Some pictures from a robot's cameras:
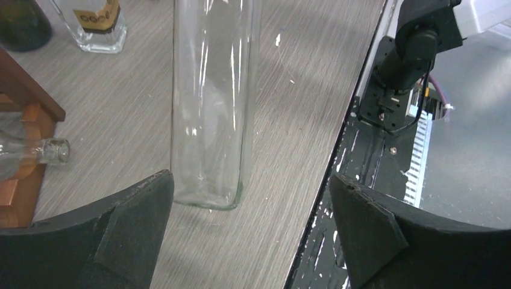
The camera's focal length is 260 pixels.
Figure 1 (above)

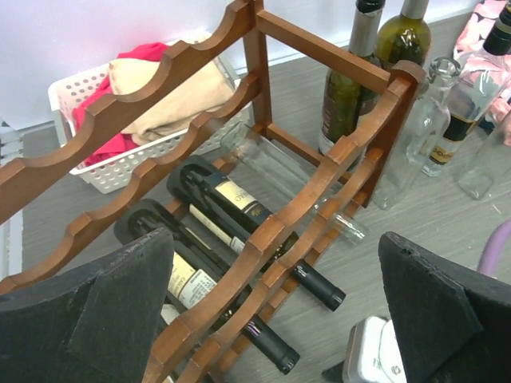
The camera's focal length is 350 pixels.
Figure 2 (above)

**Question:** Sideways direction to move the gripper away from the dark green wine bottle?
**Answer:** Left.

